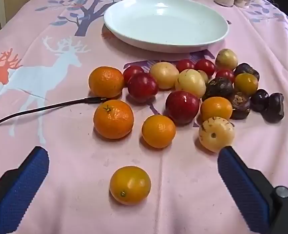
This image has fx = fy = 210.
the white plate located at column 165, row 23 → point column 99, row 152 length	319 mm
point column 150, row 153 ↔ point column 257, row 124 distance	156 mm
the white plate located at column 165, row 23 depth	411 mm
depth reading for point column 99, row 152	226 mm
3D dist point column 243, row 175 to point column 267, row 171	162 mm
measured depth of point column 150, row 153	228 mm
